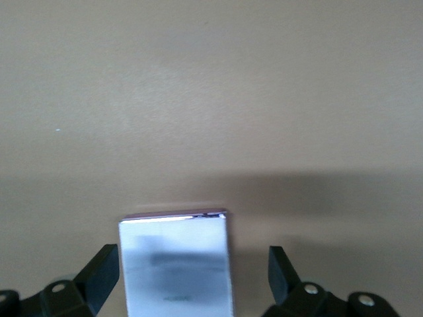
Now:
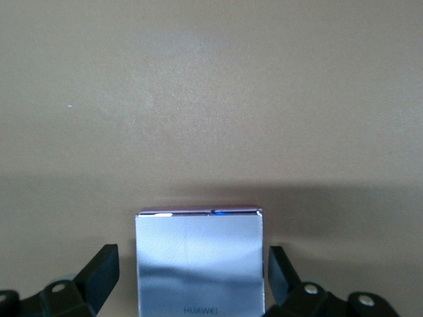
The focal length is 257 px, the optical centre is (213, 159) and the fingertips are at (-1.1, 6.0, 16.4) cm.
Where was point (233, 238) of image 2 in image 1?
[201, 237]
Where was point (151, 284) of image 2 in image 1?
[136, 279]
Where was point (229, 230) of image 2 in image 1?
[198, 231]
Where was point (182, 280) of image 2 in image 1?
[161, 274]
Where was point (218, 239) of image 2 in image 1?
[189, 239]
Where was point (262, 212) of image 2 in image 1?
[227, 213]
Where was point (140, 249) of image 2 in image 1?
[124, 250]
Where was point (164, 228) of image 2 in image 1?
[143, 232]
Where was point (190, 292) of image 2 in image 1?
[168, 284]
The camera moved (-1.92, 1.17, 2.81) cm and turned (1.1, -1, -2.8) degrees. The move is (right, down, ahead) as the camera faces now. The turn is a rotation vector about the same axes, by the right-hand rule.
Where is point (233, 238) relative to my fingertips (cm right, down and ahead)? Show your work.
Match in image 1: (201, 237)
Lens distortion: small
Without the rotation = (201, 237) rotated by (-1.1, 1, 2.8) degrees = (201, 242)
Disparity in x = 201 - 233 = -32 px
Pixels from centre = 201 - 213 = -12 px
Depth = (focal length * move right - pixels from centre * move ahead) / disparity = (257 * (-1.92) - (-12) * 2.81) / (-32) = (-493.44 - (-33.72)) / (-32) = -459.72 / (-32) = 14.4 cm
Right of the camera = (x - centre x) * depth / focal length = (233 - 213) * 14.4 / 257 = 1.1 cm
Down from the camera = (y - centre y) * depth / focal length = (238 - 159) * 14.4 / 257 = 4.4 cm
From the fingertips = (right, down, depth) - fingertips = (1.1, 4.4, 14.4) - (-1.1, 6.0, 16.4) = (2.2, -1.6, -2.0) cm
Is that point where the fingertips would close? maybe
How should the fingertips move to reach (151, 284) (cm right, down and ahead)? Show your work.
Match in image 1: (136, 279)
Lens distortion: small
Without the rotation = (136, 279) rotated by (-1.1, 1, 2.8) degrees = (134, 281)
Disparity in x = 134 - 151 = -17 px
Pixels from centre = 134 - 213 = -79 px
Depth = (focal length * move right - pixels from centre * move ahead) / disparity = (257 * (-1.92) - (-79) * 2.81) / (-17) = (-493.44 - (-221.99)) / (-17) = -271.45 / (-17) = 16.0 cm
Right of the camera = (x - centre x) * depth / focal length = (151 - 213) * 16.0 / 257 = -3.9 cm
Down from the camera = (y - centre y) * depth / focal length = (284 - 159) * 16.0 / 257 = 7.8 cm
From the fingertips = (right, down, depth) - fingertips = (-3.9, 7.8, 16.0) - (-1.1, 6.0, 16.4) = (-2.8, 1.8, -0.4) cm
Is that point where the fingertips would close? maybe
